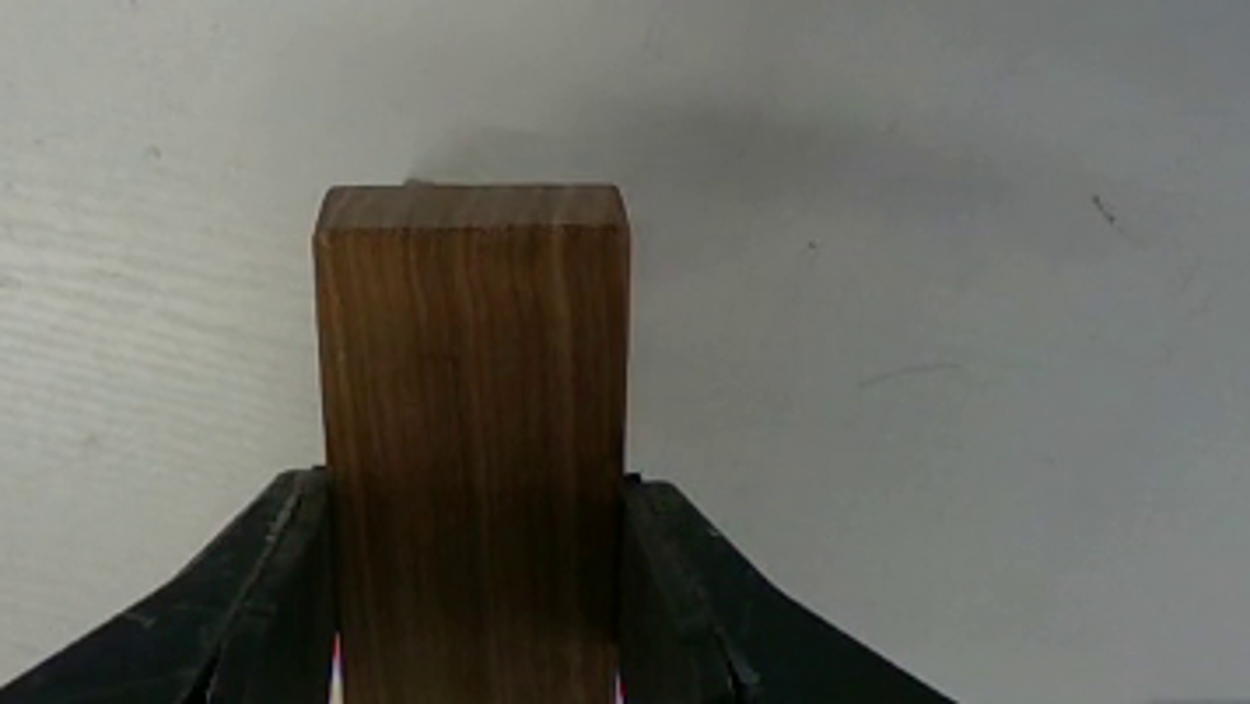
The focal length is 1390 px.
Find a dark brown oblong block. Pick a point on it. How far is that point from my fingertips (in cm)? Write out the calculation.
Where the fingertips would meet: pixel (474, 506), depth: about 14.9 cm
Dark brown oblong block: pixel (467, 299), depth: about 13.4 cm
Ahead = object depth - fingertip depth = 13.4 - 14.9 = -1.5 cm
Right of the fingertips: about -0.1 cm
Down from the fingertips: about -2.2 cm
Distance = sqrt(ahead^2 + right^2 + down^2) = sqrt((-1.5)^2 + (-0.1)^2 + (-2.2)^2) = 2.7 cm
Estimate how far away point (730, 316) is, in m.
0.249
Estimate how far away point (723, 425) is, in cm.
25.6
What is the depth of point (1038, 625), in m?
0.273
